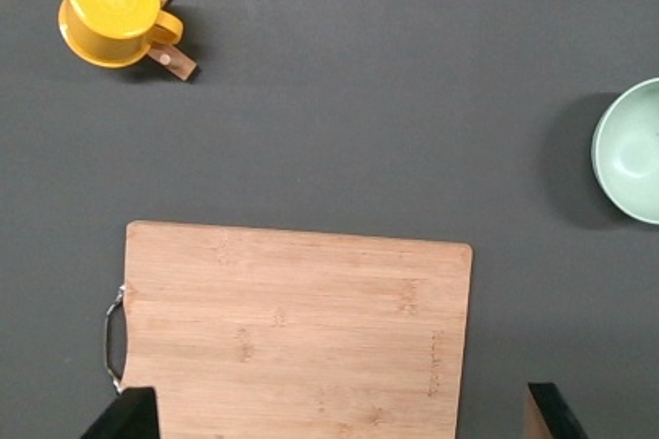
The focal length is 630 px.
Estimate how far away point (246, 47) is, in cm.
59.9
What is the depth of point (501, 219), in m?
0.62
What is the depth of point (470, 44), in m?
0.61
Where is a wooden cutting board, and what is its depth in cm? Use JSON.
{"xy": [298, 352], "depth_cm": 61.4}
